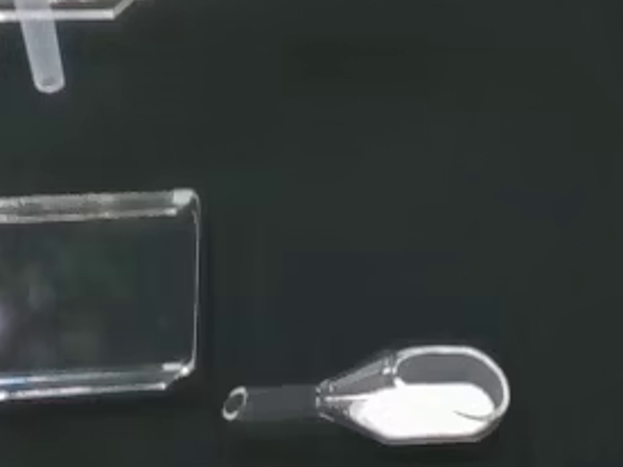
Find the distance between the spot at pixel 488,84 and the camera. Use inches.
About 25.9 in.
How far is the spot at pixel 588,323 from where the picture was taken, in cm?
Close to 56.0 cm.
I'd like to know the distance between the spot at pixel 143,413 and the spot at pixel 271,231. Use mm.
Roughly 102 mm.
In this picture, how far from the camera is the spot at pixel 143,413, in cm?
I'd estimate 53.4 cm.
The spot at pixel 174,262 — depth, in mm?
Close to 584 mm.
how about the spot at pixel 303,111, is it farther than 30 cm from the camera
yes
